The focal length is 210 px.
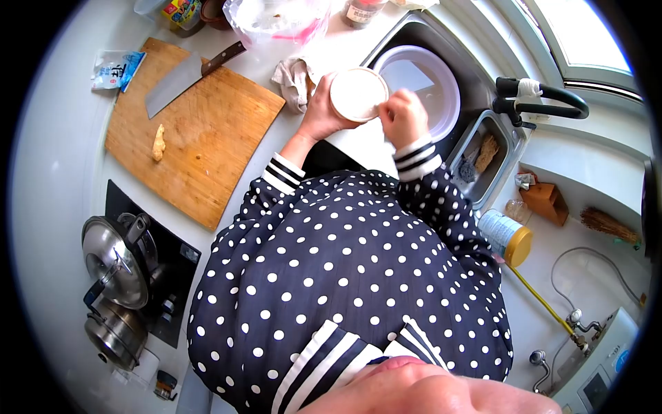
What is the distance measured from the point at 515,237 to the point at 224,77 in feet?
2.77

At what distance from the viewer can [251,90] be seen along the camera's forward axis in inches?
14.29

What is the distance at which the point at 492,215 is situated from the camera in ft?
1.87

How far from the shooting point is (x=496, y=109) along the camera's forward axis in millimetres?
501

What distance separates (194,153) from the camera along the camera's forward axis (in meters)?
0.39

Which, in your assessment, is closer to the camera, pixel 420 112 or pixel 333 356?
pixel 333 356

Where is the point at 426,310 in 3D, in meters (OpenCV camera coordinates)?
(0.091, 0.099, 0.181)

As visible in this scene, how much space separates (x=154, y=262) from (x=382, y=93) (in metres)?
0.77

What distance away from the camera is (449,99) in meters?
0.58

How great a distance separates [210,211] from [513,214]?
0.94 m

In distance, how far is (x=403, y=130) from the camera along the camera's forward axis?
27.3cm

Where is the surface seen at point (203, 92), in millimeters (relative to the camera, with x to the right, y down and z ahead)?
(-289, -260, 343)

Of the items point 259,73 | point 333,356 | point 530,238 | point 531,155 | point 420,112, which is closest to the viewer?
point 333,356

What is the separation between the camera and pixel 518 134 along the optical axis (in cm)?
53.9

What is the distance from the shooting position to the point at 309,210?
0.863 feet

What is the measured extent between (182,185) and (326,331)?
467 millimetres

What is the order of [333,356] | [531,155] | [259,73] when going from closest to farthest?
[333,356], [259,73], [531,155]

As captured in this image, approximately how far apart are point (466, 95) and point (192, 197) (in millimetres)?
919

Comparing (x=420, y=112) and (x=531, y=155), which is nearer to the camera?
(x=420, y=112)

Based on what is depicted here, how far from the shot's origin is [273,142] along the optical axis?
1.463 ft

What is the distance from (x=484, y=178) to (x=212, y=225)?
36.05 inches

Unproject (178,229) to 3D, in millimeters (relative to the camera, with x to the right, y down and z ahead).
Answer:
(-452, 54, 488)
